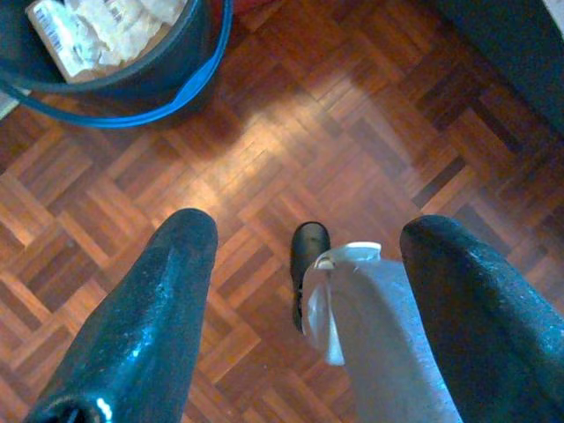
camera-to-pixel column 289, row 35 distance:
640 millimeters
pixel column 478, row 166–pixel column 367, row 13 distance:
344 millimeters
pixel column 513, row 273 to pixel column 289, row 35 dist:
662 millimeters
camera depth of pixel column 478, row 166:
633 millimeters
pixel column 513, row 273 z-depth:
68 millimeters
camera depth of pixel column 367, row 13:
640 millimeters
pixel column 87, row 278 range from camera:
638 millimeters
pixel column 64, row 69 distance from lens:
492 millimeters
